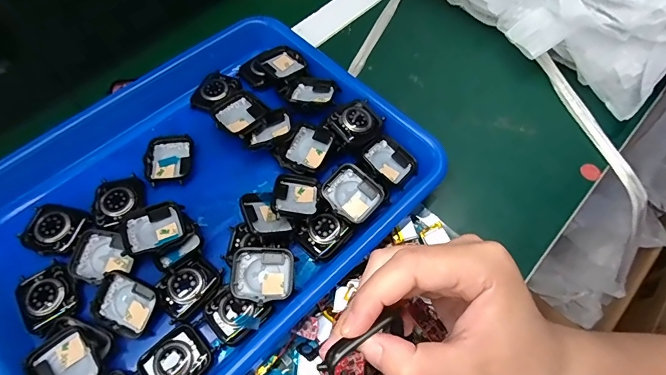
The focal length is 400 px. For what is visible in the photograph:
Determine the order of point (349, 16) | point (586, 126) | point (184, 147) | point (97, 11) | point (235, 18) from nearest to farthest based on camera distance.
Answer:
point (184, 147)
point (586, 126)
point (349, 16)
point (97, 11)
point (235, 18)

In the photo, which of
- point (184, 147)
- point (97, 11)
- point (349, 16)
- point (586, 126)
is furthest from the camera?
point (97, 11)

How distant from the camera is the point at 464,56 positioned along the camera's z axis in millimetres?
416

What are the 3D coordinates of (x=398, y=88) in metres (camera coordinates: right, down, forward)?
(0.067, -0.101, 0.404)

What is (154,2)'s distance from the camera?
3.574ft

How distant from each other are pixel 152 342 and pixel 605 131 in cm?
41.8

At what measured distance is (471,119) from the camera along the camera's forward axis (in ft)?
1.267

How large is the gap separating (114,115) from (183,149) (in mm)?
89

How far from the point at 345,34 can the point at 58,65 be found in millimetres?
993

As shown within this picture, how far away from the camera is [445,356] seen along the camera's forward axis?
0.172 m

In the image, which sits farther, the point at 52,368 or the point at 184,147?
the point at 184,147

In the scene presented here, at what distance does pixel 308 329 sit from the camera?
0.901 ft

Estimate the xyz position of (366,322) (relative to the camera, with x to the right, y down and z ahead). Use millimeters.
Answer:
(14, 59, 173)

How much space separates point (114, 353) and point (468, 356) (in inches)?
8.82

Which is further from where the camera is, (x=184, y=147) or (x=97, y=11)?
(x=97, y=11)

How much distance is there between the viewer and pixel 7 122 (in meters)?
1.093

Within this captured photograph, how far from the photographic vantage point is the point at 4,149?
3.696 ft

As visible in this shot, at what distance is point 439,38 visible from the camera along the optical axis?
1.407ft

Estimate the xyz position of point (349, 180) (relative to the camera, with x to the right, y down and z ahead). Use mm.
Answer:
(13, -5, 313)

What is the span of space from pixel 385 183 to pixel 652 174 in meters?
0.755

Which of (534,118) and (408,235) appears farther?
(534,118)

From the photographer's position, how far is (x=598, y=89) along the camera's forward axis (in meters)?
0.377

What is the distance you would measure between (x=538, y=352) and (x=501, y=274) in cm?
4.6
